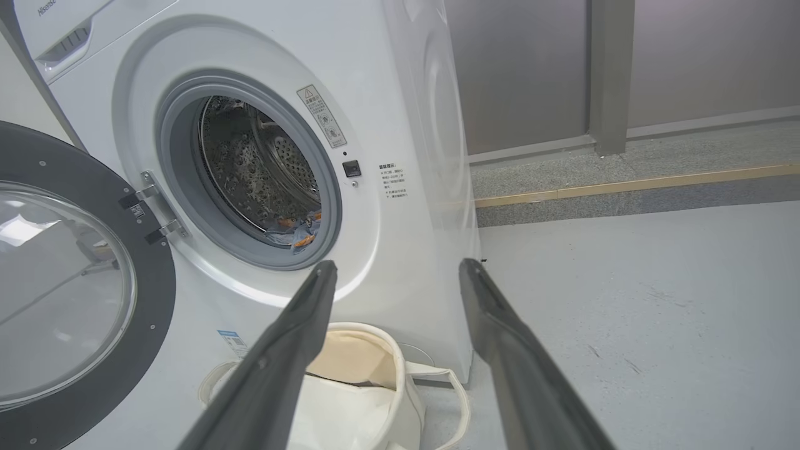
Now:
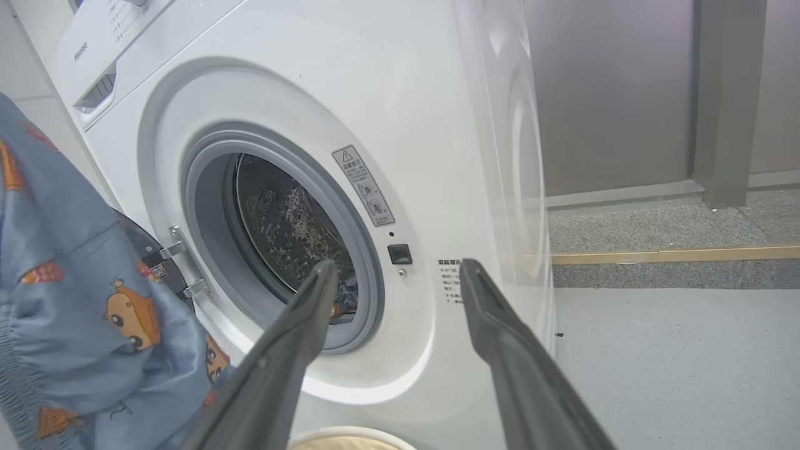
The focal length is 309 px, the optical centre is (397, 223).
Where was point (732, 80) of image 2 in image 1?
[612, 50]
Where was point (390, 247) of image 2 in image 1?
[344, 164]
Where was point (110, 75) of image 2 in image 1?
[78, 30]
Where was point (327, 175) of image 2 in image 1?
[293, 110]
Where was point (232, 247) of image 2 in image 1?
[202, 189]
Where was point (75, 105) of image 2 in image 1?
[38, 58]
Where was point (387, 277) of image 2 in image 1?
[343, 189]
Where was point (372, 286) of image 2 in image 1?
[332, 200]
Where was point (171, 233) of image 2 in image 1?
[143, 177]
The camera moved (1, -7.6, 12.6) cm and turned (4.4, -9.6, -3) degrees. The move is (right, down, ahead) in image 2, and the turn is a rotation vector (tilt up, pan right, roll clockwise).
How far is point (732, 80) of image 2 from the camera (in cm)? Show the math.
Match in image 1: (612, 50)
Lens distortion: too large to triangulate
Depth ≈ 72.6 cm
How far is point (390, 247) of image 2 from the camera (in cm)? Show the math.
Match in image 1: (344, 164)
Lens distortion: small
Without the rotation = (344, 164) rotated by (-4.4, 9.6, 3) degrees = (399, 188)
Shift in y = 188 − 247 = -59 px
Pixels from centre = 188 − 223 = -35 px
Depth = (focal length × move down − pixels from centre × move ahead) ÷ shift = (309 × (-7.6) − (-35) × 12.6) ÷ (-59) = (-2348.4 − (-441)) ÷ (-59) = -1907.4 ÷ (-59) = 32.3 cm
